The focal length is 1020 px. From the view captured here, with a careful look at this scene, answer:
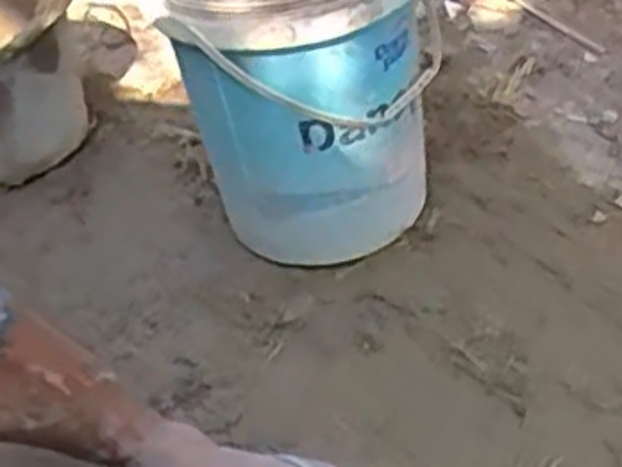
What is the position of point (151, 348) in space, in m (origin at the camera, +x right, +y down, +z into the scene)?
(-0.188, 0.137, 1.242)

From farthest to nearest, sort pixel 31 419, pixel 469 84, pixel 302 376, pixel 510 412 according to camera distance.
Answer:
1. pixel 469 84
2. pixel 302 376
3. pixel 510 412
4. pixel 31 419

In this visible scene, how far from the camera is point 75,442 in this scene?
937mm

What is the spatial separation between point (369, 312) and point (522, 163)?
0.37 m

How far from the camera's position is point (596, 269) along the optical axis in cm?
122.4

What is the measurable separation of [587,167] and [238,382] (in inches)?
22.90

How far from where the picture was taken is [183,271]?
4.435 ft

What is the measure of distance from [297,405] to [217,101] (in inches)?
13.96

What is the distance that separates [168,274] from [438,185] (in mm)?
385

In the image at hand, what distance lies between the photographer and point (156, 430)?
95.1 cm

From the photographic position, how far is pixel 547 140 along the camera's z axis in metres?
1.48

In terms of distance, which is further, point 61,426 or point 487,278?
point 487,278

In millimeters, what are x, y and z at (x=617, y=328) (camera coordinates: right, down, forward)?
(349, 108, 1134)

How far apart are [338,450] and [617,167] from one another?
23.43 inches

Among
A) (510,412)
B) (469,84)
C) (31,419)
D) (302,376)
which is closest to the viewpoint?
(31,419)

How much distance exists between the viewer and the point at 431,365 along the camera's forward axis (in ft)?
3.73

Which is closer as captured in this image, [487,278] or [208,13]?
[208,13]

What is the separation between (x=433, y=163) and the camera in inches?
56.57

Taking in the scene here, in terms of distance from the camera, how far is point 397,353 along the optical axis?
1.17 metres

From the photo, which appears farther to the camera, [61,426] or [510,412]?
[510,412]

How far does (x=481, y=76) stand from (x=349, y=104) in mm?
522

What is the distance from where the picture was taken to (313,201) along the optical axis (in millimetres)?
1236

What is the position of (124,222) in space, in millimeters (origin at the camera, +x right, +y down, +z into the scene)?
(-252, -13, 1440)
